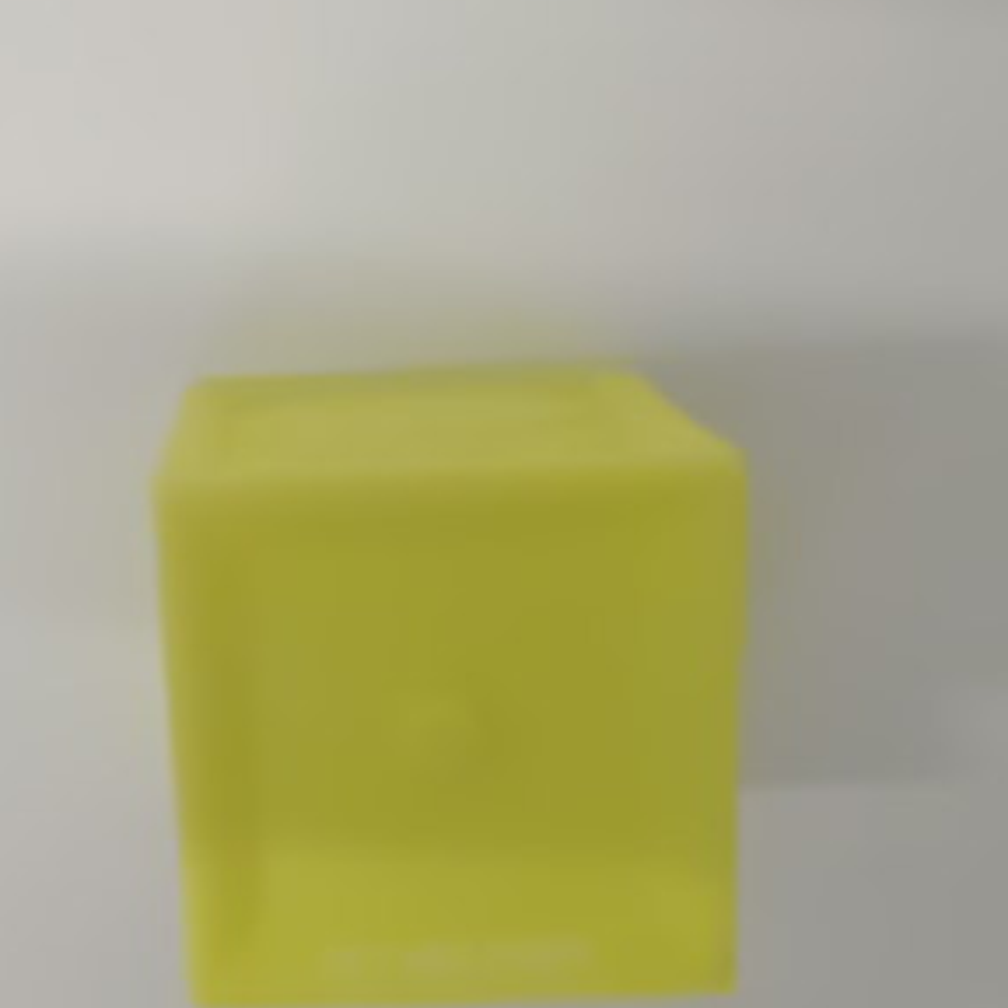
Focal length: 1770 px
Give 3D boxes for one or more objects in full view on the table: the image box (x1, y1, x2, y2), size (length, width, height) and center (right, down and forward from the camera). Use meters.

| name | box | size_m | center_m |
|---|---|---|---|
| yellow cube | [158, 368, 746, 1008] | [0.058, 0.055, 0.051] | [-0.007, 0.017, 0.197] |

